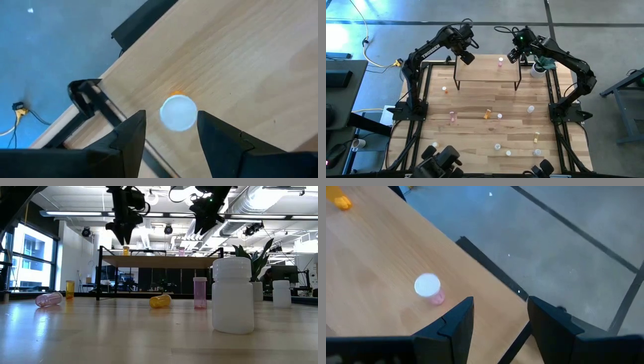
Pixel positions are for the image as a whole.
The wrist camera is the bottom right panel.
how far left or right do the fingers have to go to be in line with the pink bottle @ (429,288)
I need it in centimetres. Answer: Left 7.3 cm
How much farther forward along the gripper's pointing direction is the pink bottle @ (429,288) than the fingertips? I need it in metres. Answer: 0.058 m
